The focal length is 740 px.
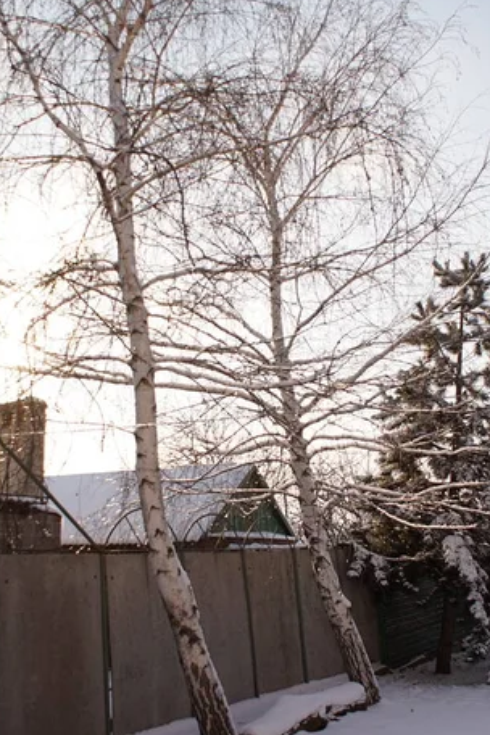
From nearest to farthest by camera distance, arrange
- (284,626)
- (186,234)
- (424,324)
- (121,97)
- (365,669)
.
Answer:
(186,234) → (121,97) → (424,324) → (365,669) → (284,626)

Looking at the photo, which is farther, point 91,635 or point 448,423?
point 448,423

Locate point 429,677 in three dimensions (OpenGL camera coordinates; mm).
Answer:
(2935, -4932, -11579)

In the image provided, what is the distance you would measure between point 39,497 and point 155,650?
234 centimetres

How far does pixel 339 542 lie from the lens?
1157 cm

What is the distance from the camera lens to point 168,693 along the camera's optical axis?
8.08 meters

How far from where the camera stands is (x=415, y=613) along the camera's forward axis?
1339cm

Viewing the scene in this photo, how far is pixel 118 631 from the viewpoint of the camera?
762 centimetres

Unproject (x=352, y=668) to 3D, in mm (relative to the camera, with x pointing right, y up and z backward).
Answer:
(1293, -3621, -8813)

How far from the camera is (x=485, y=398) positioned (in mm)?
11189

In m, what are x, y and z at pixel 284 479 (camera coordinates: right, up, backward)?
(0.50, -1.41, -9.25)

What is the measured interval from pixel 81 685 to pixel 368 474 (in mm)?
6087

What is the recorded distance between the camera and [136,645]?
781 cm

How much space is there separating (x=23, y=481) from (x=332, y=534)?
542 cm

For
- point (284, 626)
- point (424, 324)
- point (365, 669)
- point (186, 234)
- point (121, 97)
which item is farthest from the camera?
point (284, 626)

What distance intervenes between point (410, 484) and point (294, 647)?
117 inches

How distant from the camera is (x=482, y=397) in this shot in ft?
36.6

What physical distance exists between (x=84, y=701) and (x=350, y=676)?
343cm

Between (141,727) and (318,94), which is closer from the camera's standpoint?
(318,94)

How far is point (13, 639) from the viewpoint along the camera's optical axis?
6376 mm

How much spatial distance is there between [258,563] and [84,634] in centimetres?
368

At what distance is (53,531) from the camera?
7.56 m

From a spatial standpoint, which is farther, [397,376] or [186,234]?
[397,376]
